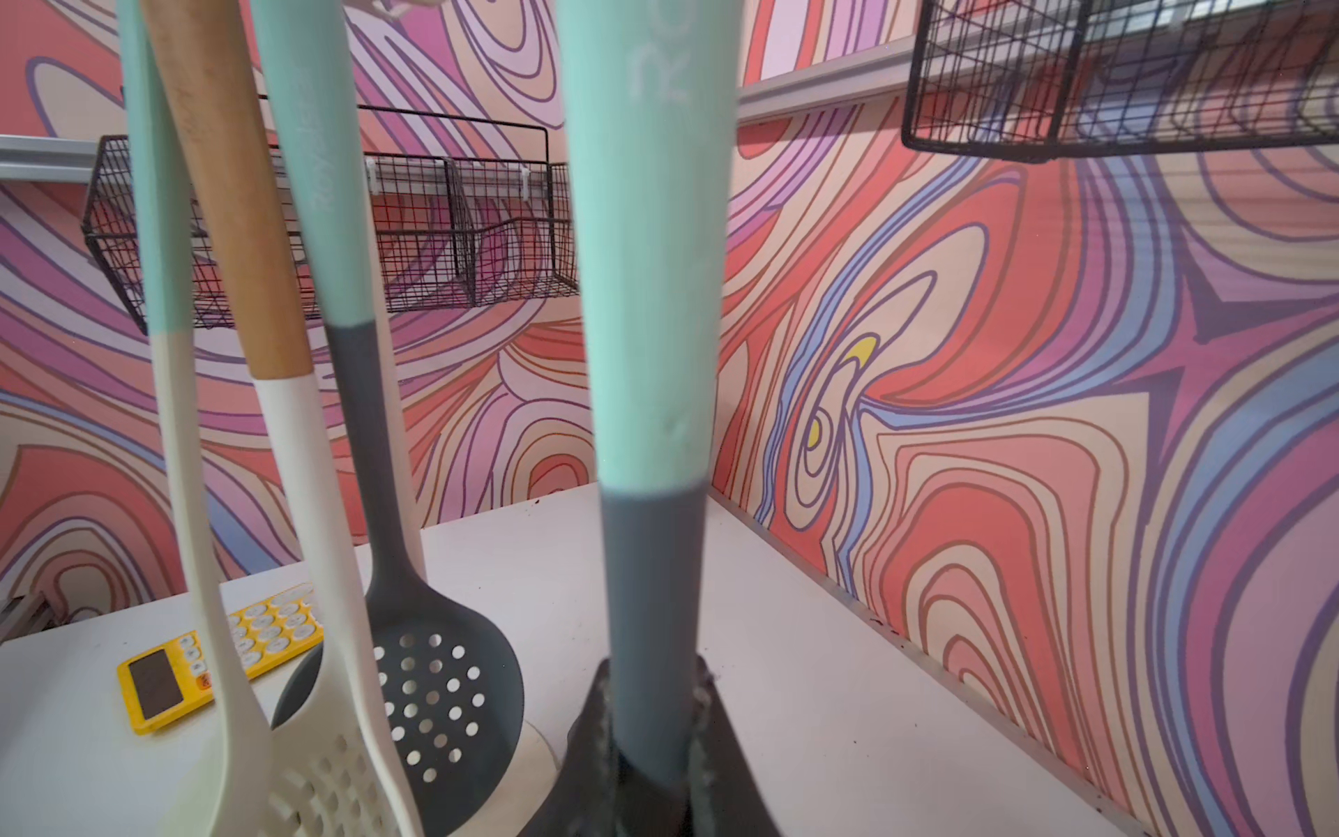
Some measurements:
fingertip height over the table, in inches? 10.3 inches
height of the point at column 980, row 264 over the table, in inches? 12.5 inches
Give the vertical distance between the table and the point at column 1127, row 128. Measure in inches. 15.7 inches
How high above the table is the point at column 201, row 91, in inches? 14.5 inches
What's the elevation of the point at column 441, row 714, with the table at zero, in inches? 5.2 inches
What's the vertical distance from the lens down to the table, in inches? 13.5 inches
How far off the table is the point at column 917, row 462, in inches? 5.8 inches
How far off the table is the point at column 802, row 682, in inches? 0.0 inches
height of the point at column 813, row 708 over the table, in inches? 0.0 inches
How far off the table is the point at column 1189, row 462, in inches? 8.6 inches
